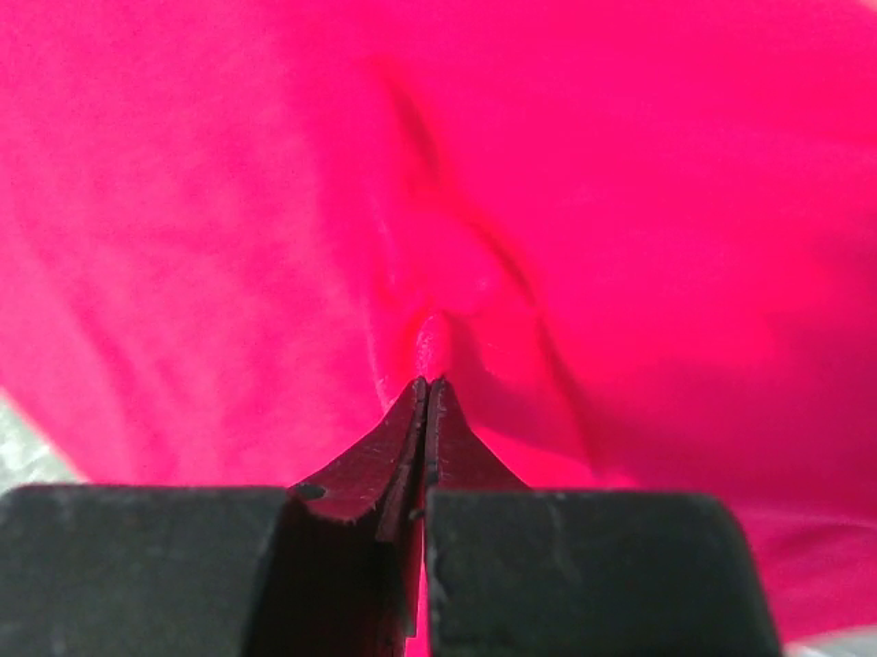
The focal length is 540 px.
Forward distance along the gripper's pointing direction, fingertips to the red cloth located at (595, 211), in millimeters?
39mm.
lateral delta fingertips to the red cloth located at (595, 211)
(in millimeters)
Right by 45mm.
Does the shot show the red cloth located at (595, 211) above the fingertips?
Yes.
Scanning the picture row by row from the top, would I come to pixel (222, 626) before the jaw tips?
No.
